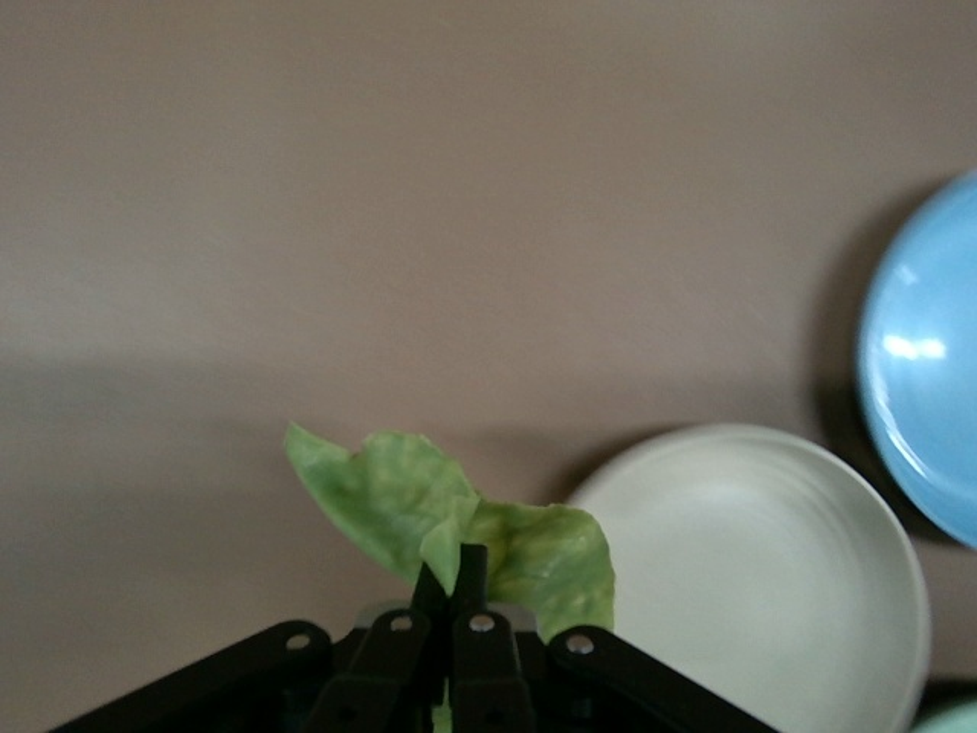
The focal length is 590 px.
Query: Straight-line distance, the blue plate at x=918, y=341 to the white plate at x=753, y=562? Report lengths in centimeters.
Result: 14.1
